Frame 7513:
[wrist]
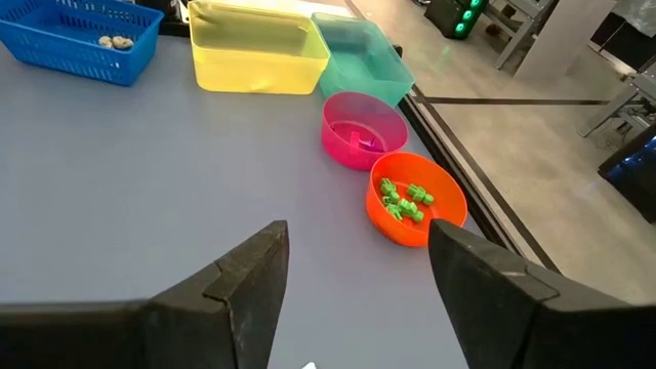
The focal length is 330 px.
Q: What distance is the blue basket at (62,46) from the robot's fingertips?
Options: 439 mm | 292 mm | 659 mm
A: 439 mm
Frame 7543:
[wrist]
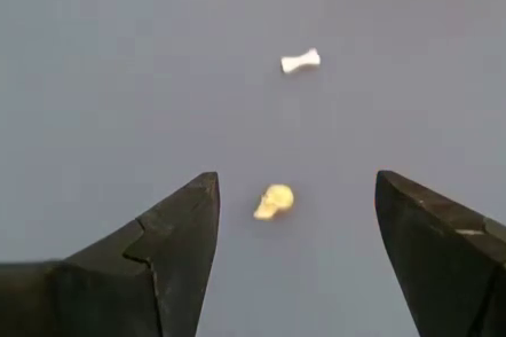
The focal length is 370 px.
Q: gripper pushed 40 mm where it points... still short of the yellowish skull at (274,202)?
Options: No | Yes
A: Yes
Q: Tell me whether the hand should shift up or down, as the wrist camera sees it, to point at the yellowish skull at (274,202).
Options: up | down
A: down
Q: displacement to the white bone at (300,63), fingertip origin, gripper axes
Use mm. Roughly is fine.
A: 13 mm right, 12 mm up and 138 mm forward
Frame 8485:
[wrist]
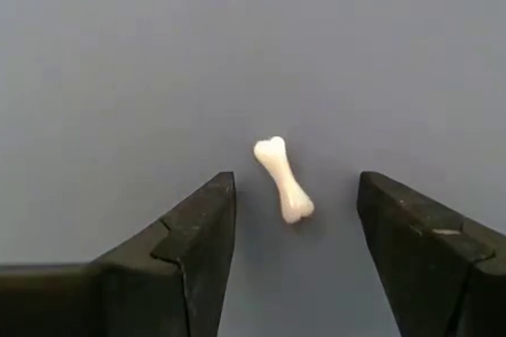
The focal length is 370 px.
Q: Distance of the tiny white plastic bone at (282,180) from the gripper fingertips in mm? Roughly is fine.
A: 6 mm
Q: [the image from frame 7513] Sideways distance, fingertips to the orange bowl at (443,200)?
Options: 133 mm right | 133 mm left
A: 133 mm right
